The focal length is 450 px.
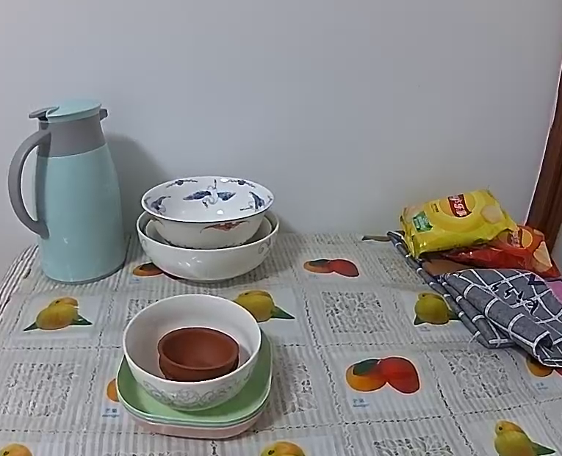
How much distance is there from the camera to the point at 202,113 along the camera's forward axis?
2.203 feet

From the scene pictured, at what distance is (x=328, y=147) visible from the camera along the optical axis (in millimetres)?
734

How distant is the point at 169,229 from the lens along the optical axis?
0.560 meters

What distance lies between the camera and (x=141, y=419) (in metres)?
0.341

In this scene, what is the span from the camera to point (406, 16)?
0.668 meters

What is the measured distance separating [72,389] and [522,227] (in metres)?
0.734

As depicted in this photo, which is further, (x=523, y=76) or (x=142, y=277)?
(x=523, y=76)

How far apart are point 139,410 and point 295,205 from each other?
47.8 cm

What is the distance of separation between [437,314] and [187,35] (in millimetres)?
530

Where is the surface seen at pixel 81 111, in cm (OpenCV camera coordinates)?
(-23.8, -15.6, 51.0)

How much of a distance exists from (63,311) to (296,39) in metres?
0.508

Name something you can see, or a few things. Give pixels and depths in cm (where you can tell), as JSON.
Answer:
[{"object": "small brown bowl", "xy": [199, 354], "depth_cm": 38.6}, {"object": "light blue thermos jug", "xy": [69, 194], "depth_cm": 53.2}, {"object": "checked grey cloth", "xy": [533, 316]}]

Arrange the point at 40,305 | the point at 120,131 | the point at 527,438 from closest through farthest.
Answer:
the point at 527,438 < the point at 40,305 < the point at 120,131

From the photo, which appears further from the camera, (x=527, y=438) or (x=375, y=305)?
(x=375, y=305)

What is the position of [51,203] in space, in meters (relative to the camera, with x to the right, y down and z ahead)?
(-0.289, -0.046, 0.529)

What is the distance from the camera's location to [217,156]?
70.3cm

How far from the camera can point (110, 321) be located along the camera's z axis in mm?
499

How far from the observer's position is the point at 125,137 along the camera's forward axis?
658 millimetres
